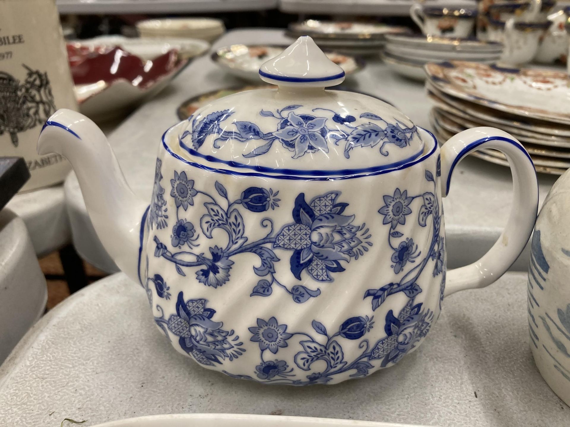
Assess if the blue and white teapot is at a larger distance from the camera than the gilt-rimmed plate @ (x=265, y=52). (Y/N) N
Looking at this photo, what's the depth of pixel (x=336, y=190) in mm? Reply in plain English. Maybe 306 mm.
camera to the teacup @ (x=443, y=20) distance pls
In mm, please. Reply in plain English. I'd say 901 mm.
